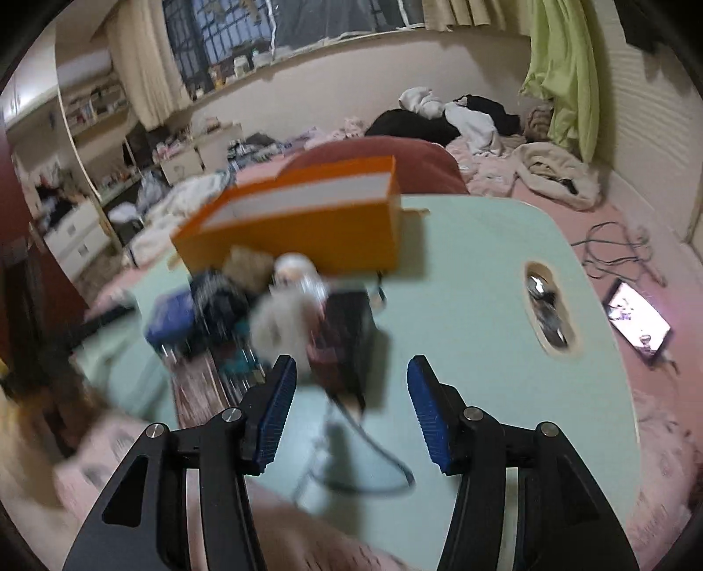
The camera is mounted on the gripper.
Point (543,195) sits 23.3 inches from the camera.
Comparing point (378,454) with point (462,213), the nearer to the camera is point (378,454).
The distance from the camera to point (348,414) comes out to 5.6 inches.
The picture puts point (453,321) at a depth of 7.0 inches.
